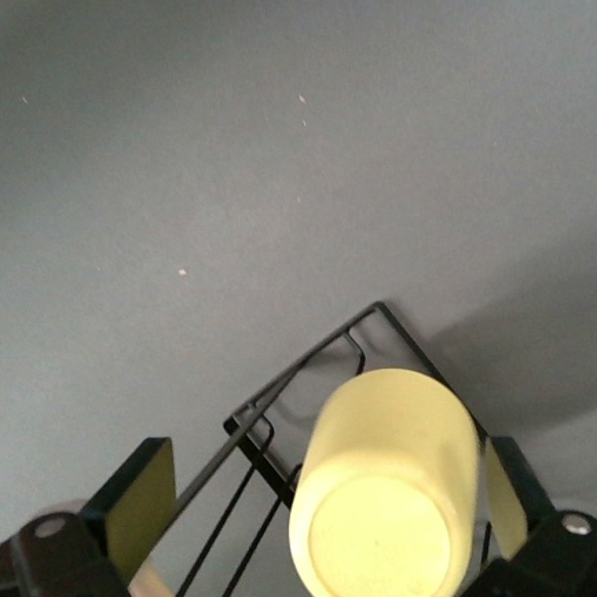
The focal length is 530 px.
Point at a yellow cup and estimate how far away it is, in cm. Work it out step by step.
Location: (383, 513)
Opposite edges: (300, 482), (476, 482)
Apparent span = 476 − 300 = 176 px
Physical span ≈ 5.5 cm
Depth = focal length × physical span ÷ apparent span = 530 × 5.5 ÷ 176 = 16.6 cm
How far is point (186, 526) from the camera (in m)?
0.369
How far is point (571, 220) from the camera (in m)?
0.275
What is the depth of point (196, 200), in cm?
32.0
